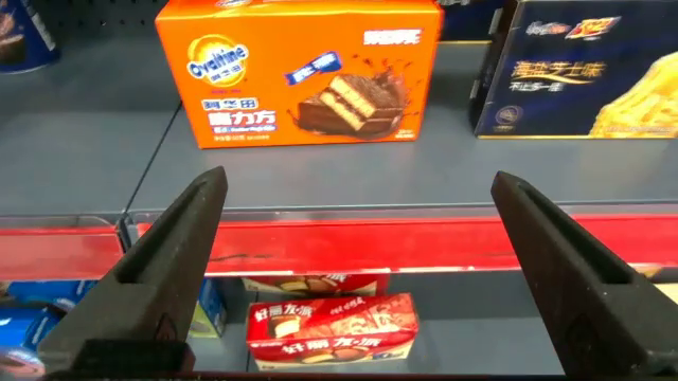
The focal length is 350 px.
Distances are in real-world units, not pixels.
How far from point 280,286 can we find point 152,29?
417 mm

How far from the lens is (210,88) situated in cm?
23.7

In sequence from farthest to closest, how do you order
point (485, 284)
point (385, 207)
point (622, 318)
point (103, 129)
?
point (485, 284) → point (103, 129) → point (385, 207) → point (622, 318)

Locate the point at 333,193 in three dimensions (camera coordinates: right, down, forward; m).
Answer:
(-0.003, 0.003, 0.241)

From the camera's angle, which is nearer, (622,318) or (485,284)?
(622,318)

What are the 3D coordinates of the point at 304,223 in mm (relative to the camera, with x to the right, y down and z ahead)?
(-21, 23, 228)

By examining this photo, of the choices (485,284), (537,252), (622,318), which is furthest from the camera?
(485,284)

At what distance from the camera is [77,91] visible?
341 millimetres

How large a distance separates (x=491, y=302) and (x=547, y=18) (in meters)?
0.509

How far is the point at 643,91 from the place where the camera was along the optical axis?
25.1 cm

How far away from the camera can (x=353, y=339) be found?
0.477 meters

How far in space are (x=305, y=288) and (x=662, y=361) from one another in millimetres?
553

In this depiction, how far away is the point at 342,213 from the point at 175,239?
150mm

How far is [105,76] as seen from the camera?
0.359 m

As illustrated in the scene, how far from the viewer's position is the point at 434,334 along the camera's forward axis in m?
0.570

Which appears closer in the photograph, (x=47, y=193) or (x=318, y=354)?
(x=47, y=193)

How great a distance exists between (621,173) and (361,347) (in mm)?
385

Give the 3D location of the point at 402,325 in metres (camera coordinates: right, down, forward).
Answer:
(0.090, 0.190, 0.482)

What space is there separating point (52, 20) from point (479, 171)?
1.671 ft

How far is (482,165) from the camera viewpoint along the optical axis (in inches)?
10.24

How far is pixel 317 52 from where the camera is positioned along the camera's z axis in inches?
8.79

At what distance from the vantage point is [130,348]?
2.36 inches
